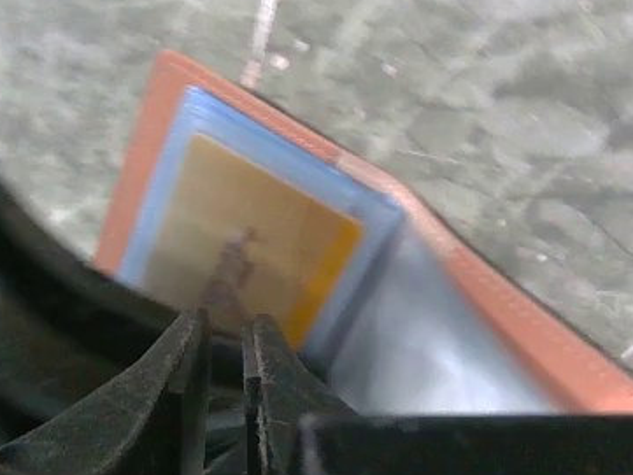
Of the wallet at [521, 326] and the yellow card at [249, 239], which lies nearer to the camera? The wallet
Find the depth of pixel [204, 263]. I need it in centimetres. 23.9 centimetres
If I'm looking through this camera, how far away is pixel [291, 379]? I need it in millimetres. 103 millimetres
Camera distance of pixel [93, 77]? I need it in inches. 9.9 inches
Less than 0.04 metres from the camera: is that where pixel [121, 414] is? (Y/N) N
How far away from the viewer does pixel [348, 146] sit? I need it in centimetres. 19.5 centimetres
